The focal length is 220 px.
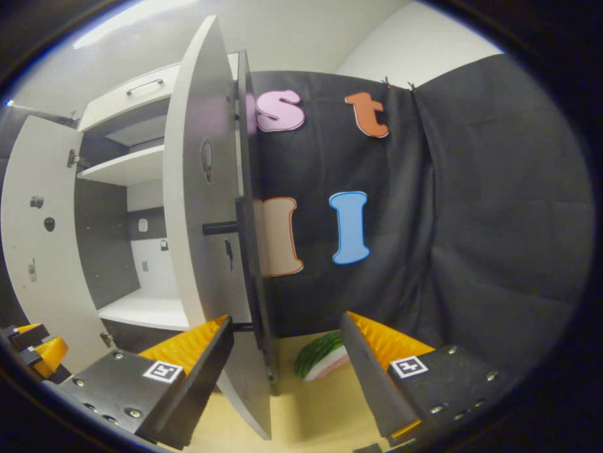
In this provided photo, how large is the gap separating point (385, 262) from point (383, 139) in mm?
528

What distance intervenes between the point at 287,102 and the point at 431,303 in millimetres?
1088

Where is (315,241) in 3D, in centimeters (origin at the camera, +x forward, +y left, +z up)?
(70.9, -5.0, -5.8)

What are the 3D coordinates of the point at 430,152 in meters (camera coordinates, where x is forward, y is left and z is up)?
(0.672, -0.523, 0.335)

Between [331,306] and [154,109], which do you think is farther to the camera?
[331,306]

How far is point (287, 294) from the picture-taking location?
717mm

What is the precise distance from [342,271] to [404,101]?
85.7cm

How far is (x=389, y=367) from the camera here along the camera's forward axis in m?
0.07

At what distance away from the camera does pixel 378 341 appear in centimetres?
9.9

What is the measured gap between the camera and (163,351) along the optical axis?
7.6cm

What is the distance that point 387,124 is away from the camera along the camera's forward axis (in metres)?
0.70

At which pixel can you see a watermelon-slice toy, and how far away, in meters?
(321, 360), 0.478 meters

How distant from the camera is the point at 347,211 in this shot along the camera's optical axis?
2.321 feet

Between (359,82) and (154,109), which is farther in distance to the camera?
(359,82)

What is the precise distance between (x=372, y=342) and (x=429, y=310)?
2.891 feet

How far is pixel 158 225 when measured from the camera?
552 mm

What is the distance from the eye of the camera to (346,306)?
0.73 meters

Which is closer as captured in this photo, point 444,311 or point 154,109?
point 154,109
